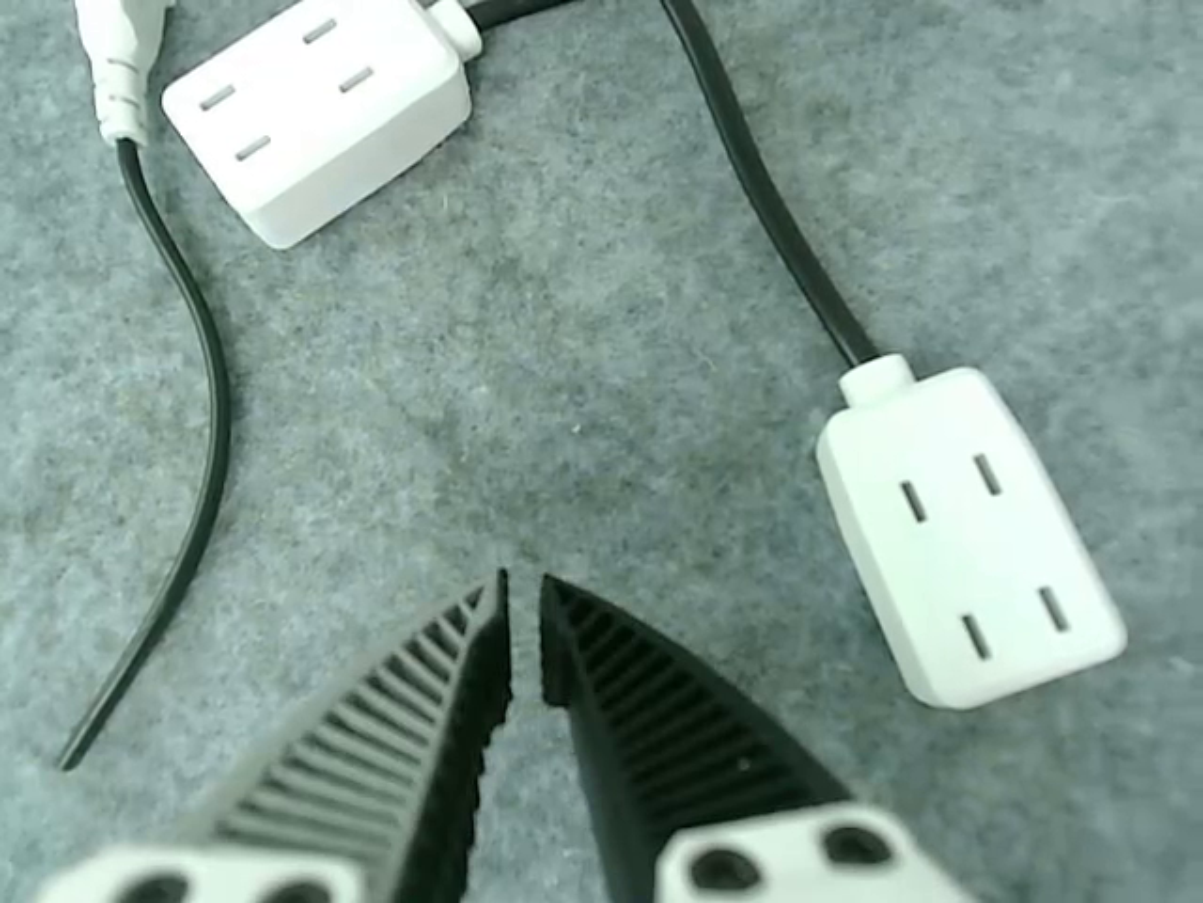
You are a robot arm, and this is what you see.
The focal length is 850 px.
(1) The socket block — depth? I need it in centimetres. Roughly is fine.
Solution: 13 cm
(2) Tell me the actual length of the socket block. I need it in centimetres. Roughly is fine.
Solution: 6 cm
